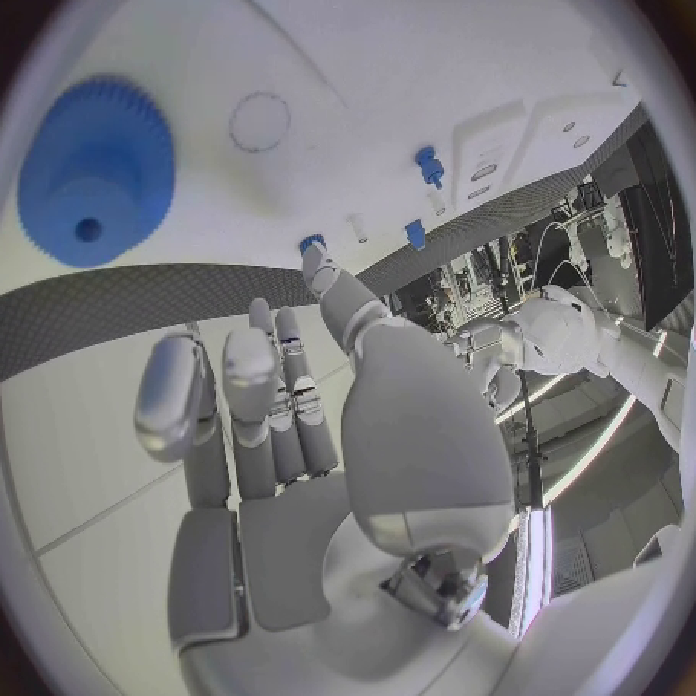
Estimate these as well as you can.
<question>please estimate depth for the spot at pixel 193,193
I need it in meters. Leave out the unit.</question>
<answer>0.068</answer>
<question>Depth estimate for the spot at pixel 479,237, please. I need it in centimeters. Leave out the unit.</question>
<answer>40.9</answer>
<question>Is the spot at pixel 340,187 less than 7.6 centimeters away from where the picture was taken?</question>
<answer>No</answer>
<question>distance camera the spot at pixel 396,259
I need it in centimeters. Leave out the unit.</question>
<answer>34.7</answer>
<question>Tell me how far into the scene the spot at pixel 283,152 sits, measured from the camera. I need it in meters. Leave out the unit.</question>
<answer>0.076</answer>
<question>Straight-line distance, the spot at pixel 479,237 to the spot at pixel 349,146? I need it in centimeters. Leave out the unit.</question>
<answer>46.6</answer>
